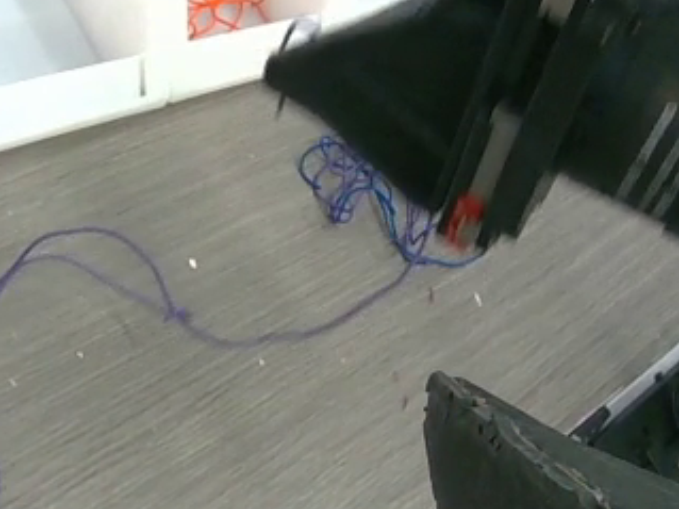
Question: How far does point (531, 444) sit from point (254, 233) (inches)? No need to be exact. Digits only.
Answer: 14

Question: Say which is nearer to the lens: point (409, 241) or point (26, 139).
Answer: point (26, 139)

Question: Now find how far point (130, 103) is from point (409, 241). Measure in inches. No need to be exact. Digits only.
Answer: 7

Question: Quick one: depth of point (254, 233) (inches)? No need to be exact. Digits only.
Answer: 18

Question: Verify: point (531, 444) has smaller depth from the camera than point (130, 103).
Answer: Yes.

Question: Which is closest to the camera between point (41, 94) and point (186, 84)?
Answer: point (41, 94)

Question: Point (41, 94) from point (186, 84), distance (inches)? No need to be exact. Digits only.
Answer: 3

